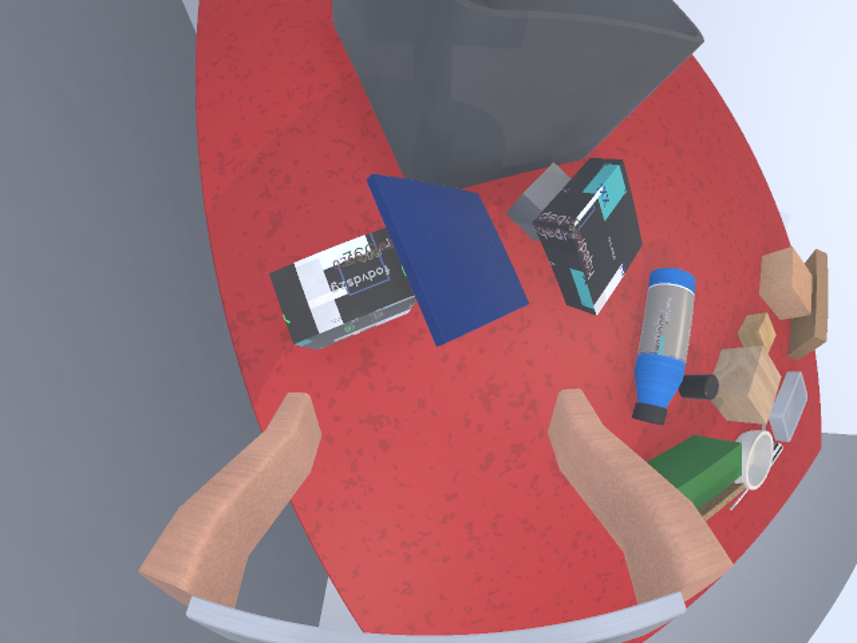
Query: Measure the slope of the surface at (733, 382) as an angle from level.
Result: 90 deg
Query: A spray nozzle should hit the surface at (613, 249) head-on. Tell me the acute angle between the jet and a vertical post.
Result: 36 deg
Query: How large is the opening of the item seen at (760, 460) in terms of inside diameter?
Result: 2.4 inches
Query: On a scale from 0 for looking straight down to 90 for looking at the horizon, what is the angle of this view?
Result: 11 deg
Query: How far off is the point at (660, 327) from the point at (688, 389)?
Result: 3.3 inches
